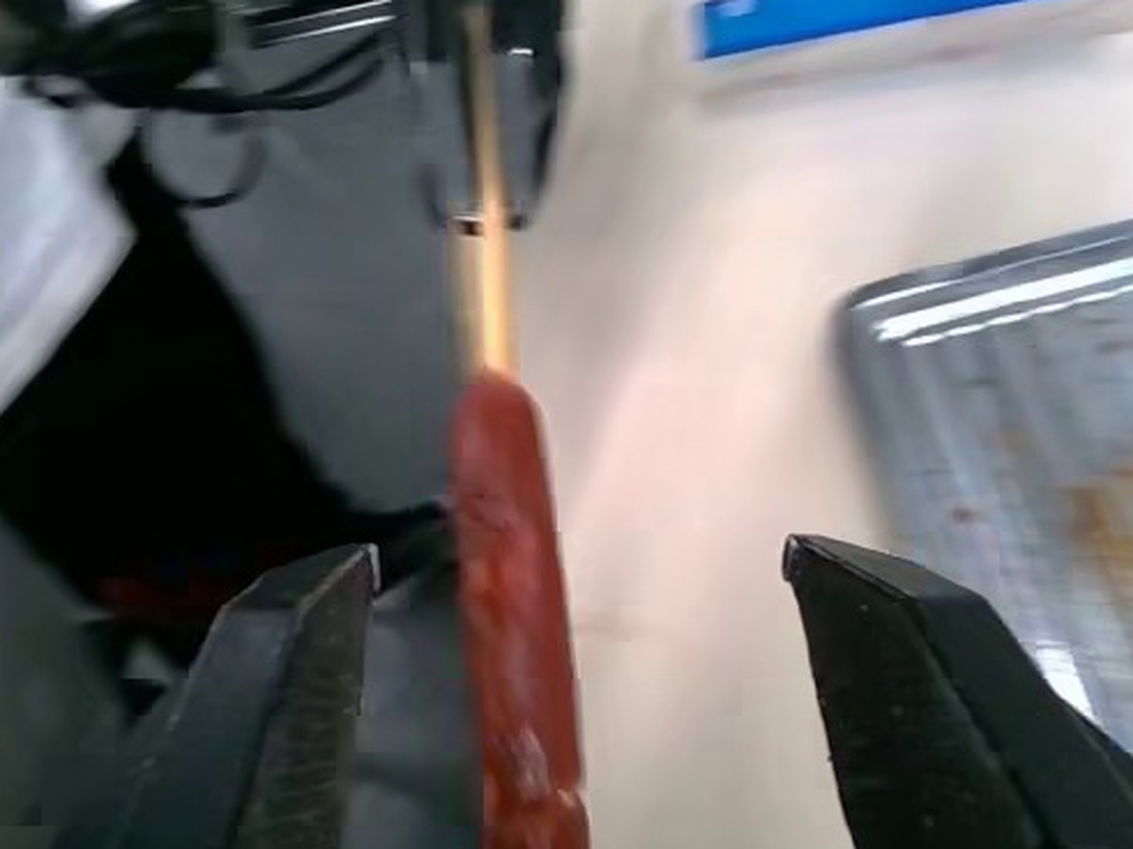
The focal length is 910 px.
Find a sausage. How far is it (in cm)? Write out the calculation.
Location: (514, 603)
Edges: (476, 690), (574, 682)
Size in pixels = sqrt((574 - 476)^2 + (690 - 682)^2) = 98 px
True size ≈ 1.2 cm
Distance from the camera = focal length * true size / size in pixels = 910 * 1.2 / 98 = 11.1 cm
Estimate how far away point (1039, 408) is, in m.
0.26
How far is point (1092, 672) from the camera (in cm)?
21.9
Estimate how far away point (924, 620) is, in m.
0.07
